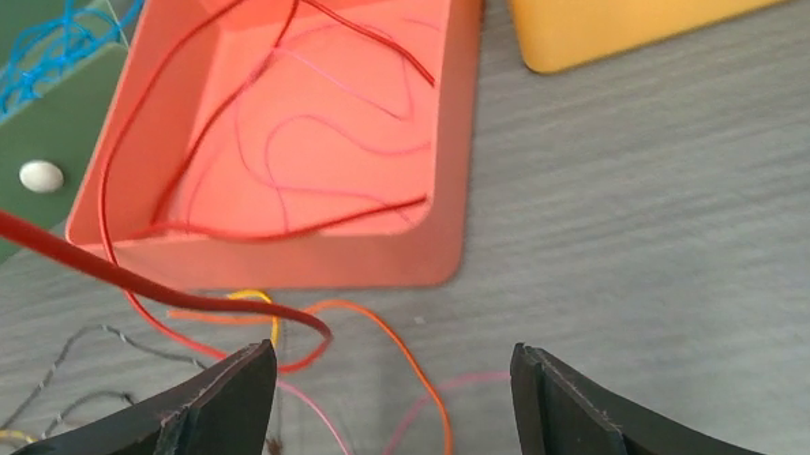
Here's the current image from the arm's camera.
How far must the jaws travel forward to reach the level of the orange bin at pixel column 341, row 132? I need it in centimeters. 18
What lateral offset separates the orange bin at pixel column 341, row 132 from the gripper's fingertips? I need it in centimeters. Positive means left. 3
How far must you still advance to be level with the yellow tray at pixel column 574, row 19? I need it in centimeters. 17
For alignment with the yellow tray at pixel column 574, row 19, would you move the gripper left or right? right
